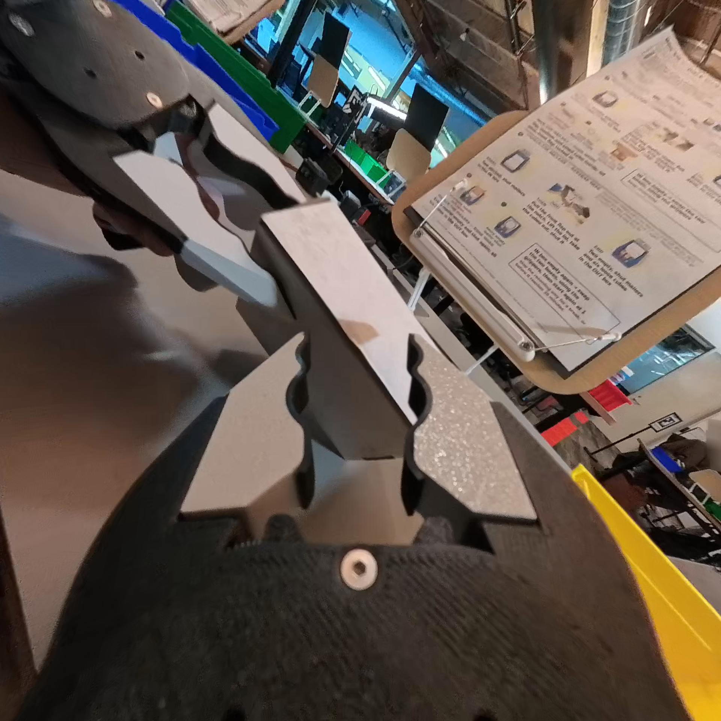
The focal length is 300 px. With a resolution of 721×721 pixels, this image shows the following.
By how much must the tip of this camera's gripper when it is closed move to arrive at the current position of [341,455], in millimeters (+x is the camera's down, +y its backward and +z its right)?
(89, -84, -15)

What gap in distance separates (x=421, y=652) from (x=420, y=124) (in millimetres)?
2339

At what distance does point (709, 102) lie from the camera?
0.389m

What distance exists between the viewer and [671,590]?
275 millimetres

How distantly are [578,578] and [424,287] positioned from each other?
231.4 cm

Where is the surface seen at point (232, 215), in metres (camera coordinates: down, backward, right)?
(-0.105, -0.220, -0.093)

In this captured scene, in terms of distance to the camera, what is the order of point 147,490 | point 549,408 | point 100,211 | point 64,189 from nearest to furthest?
point 147,490 < point 64,189 < point 100,211 < point 549,408

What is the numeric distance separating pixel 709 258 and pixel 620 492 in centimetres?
440.7

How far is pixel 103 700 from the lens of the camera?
38 mm

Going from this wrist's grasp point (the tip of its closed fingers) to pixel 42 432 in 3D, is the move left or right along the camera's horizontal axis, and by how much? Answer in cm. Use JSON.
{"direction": "left", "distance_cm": 14.6}

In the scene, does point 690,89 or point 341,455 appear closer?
point 341,455

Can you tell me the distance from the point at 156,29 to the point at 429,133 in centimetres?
177.1

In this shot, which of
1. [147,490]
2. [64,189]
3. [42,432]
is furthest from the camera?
[64,189]

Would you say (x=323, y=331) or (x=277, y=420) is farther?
(x=323, y=331)

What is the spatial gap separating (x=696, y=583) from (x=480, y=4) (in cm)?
741.5

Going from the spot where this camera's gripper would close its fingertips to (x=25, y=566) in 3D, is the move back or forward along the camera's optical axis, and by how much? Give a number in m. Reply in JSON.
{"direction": "back", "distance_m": 0.041}

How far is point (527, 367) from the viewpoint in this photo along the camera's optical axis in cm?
34.7

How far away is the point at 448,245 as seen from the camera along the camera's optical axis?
1.252 ft

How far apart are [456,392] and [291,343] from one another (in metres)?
0.065

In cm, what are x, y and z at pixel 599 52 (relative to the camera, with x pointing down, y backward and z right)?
(-314.5, -308.4, 243.3)

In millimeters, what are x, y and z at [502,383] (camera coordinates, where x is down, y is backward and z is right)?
(291, -3757, 1761)

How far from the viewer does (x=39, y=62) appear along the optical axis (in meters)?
0.118

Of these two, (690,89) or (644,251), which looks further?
(690,89)

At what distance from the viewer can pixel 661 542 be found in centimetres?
340.9

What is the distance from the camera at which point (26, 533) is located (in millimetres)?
116

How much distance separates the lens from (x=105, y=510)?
0.135 metres

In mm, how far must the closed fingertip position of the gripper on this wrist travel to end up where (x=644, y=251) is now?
376
